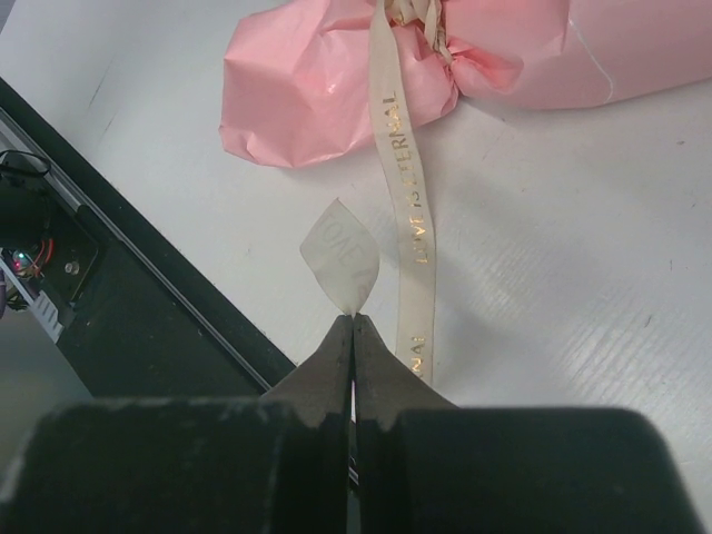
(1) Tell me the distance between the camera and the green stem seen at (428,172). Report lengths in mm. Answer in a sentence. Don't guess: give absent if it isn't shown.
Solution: absent
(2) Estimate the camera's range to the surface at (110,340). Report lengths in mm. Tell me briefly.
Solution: 401 mm or so.
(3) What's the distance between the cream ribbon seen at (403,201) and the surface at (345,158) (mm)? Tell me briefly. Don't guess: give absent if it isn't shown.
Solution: Around 58 mm, point to point.
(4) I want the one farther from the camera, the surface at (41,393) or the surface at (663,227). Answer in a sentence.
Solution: The surface at (41,393) is farther.
